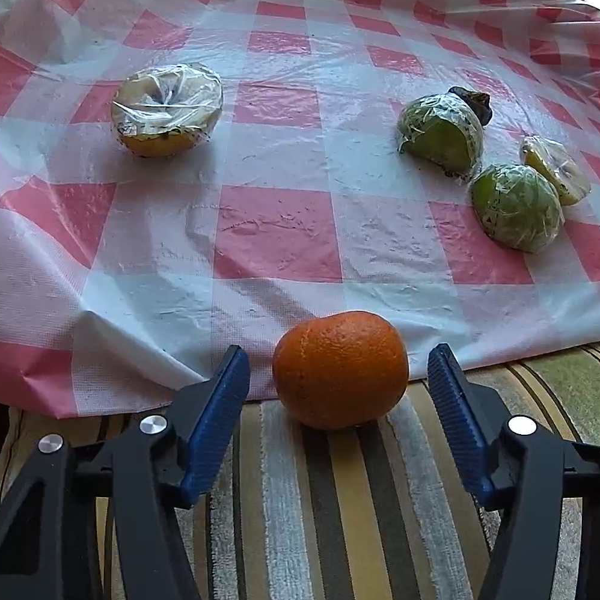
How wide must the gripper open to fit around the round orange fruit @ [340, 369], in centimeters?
Approx. 4.2 cm.
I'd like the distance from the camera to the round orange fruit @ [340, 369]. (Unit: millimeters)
Approx. 103 mm.
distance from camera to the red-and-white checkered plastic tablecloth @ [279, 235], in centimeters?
Approx. 17.2 cm.
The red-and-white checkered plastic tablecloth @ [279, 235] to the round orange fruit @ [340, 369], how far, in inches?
Approx. 3.4 in.
